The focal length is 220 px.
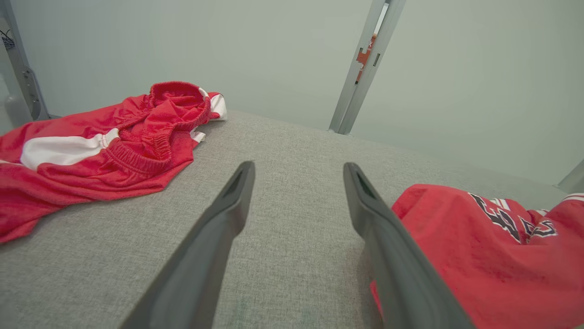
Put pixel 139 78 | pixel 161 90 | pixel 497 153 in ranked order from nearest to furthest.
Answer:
1. pixel 161 90
2. pixel 139 78
3. pixel 497 153

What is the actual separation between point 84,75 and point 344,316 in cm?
94.0

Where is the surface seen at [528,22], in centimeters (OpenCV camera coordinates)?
(64.2, -36.2, 55.7)

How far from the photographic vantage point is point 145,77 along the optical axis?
67.6cm

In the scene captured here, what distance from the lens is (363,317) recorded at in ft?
0.54

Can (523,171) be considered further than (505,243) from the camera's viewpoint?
Yes

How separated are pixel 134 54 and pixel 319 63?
1.776ft

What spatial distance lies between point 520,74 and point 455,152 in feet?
0.96

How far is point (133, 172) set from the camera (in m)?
0.20

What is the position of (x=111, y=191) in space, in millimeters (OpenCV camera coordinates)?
(-160, 31, 194)

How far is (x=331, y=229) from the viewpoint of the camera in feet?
0.72

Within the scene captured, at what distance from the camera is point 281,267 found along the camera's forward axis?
0.591 ft

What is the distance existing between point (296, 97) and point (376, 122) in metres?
0.28

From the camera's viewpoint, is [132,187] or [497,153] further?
[497,153]

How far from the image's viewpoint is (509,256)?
18.4 centimetres

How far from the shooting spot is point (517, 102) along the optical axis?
0.67 m

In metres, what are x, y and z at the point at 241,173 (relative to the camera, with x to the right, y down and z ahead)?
(-0.021, 0.007, 0.095)

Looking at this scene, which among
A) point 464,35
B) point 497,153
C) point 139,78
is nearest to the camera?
point 464,35

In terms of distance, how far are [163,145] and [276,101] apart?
1.665 feet

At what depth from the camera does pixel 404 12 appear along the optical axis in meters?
0.56

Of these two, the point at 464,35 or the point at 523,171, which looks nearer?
the point at 464,35

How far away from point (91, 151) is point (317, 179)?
24.0 cm

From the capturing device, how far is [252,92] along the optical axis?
0.69 metres
